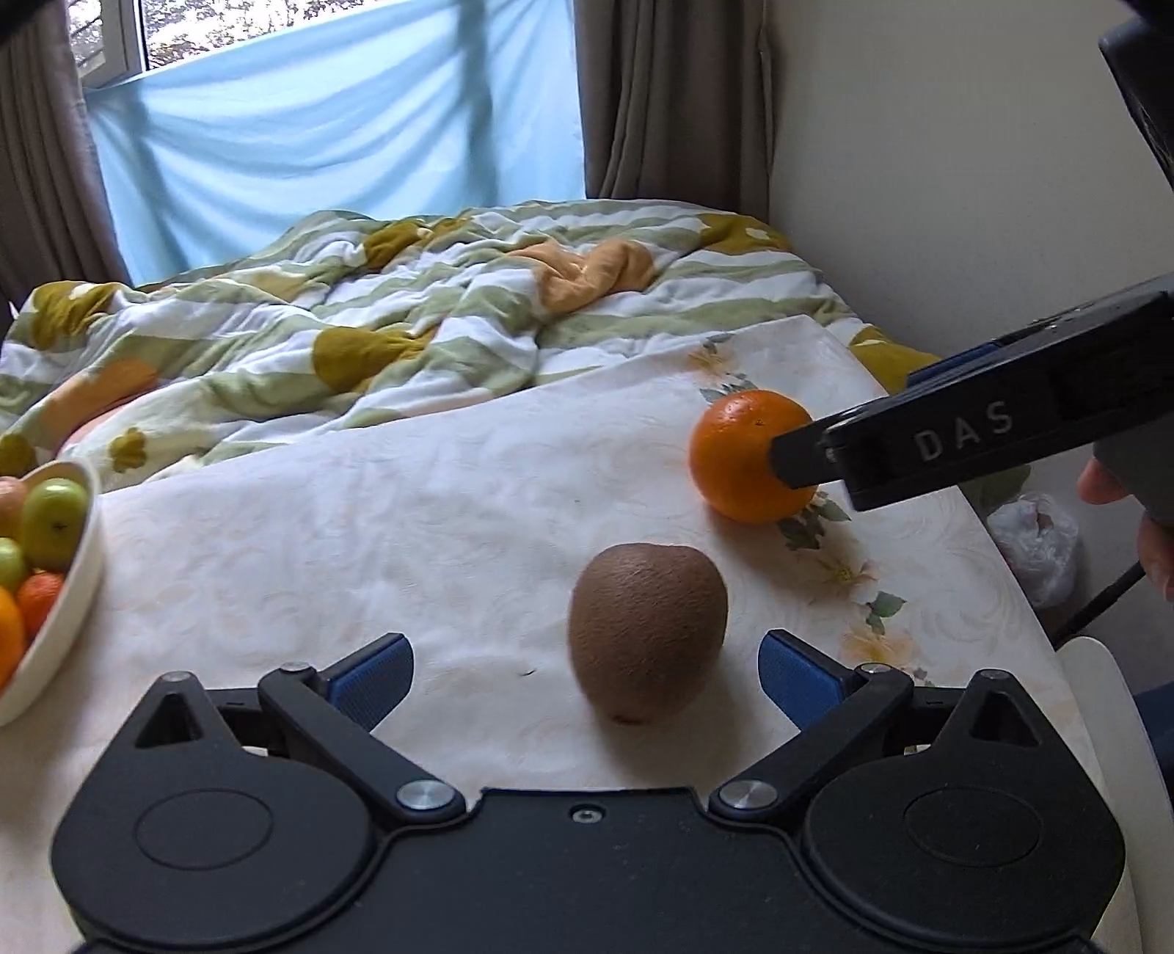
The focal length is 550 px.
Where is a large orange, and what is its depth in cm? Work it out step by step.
Position in the image: (731, 439)
Edges: (747, 391), (755, 523)
Span in pixels = √((755 - 747)² + (523 - 391)²) = 132 px
Actual span ≈ 5.5 cm
Depth = focal length × actual span / span in pixels = 550 × 5.5 / 132 = 22.9 cm
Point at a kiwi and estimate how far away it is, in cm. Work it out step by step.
Position in the image: (646, 627)
Edges: (638, 724), (653, 544)
Span in pixels = √((653 - 638)² + (724 - 544)²) = 181 px
Actual span ≈ 5.7 cm
Depth = focal length × actual span / span in pixels = 550 × 5.7 / 181 = 17.3 cm
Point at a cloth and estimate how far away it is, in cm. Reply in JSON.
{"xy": [674, 78], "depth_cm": 93.9}
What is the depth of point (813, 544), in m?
0.222
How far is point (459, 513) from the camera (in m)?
0.237
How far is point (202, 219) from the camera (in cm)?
102.8
